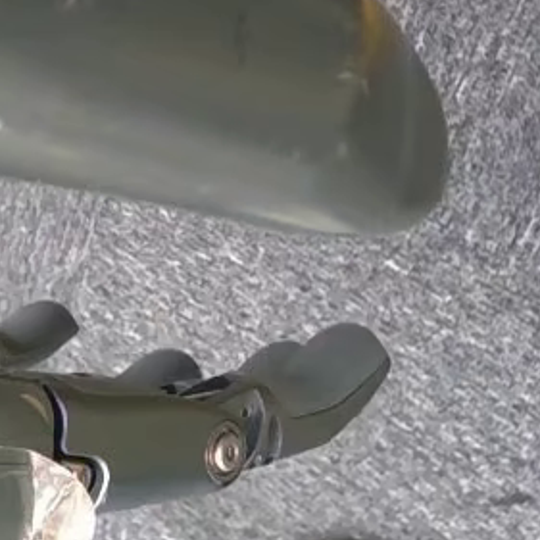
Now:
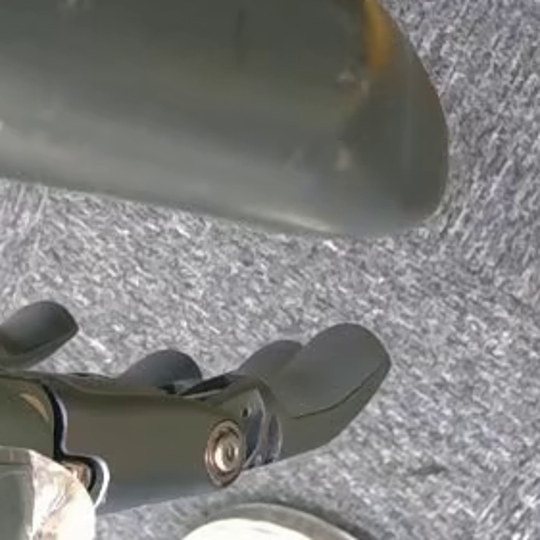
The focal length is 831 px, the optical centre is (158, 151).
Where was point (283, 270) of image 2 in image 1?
[343, 293]
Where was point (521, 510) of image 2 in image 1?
out of view
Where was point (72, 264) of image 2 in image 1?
[121, 299]
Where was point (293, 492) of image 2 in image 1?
[366, 529]
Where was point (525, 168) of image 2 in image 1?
out of view
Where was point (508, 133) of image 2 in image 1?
out of view
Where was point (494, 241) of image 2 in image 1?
out of view
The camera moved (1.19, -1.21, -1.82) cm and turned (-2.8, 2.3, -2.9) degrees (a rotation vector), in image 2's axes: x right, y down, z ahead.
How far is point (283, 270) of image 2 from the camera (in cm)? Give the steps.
Match in image 1: (343, 293)
Lens distortion: small
With the camera's turn undone = (343, 293) rotated by (2.8, -2.3, 2.9) degrees = (301, 259)
Disparity in x = 301 - 283 = 18 px
Pixels from centre = 301 - 158 = 143 px
Depth = (focal length * move right - pixels from centre * move ahead) / disparity = (831 * 1.19 - 143 * (-1.82)) / 18 = (988.89 - (-260.26)) / 18 = 1249.15 / 18 = 69.4 cm
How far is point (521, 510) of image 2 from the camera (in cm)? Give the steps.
Match in image 1: out of view, so can't triangulate
Estimated depth: about 61.5 cm
